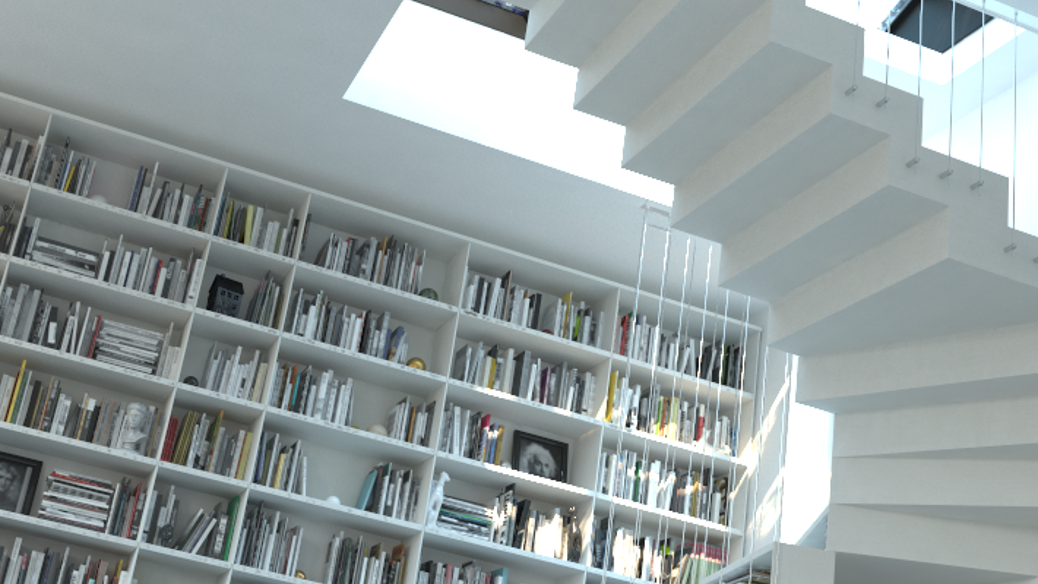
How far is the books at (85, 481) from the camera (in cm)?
575.0
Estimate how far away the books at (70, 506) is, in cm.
571.5
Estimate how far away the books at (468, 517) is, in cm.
628.2
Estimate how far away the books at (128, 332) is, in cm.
601.0
